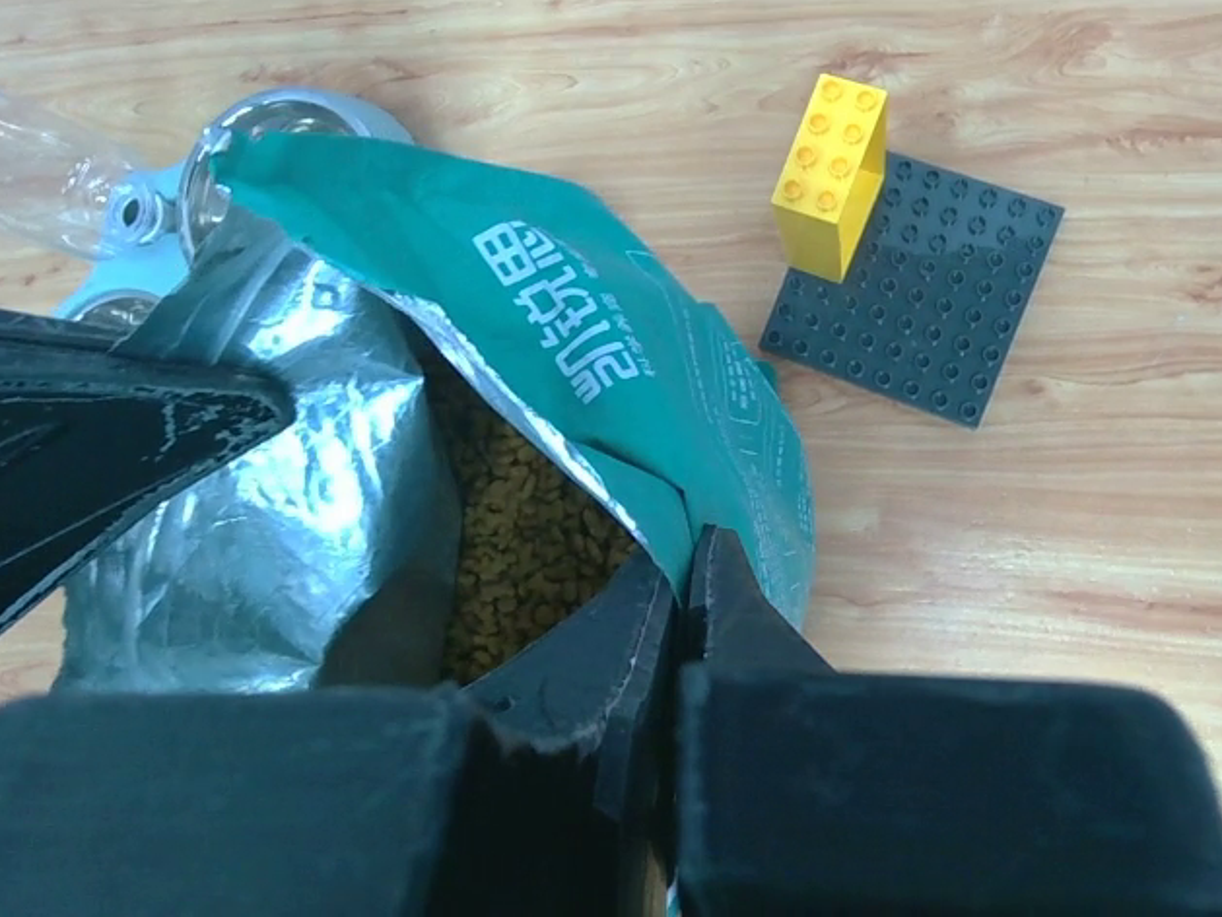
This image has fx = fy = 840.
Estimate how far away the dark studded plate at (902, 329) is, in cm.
46.1
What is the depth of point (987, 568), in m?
0.449
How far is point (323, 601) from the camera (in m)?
0.151
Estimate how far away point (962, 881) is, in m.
0.030
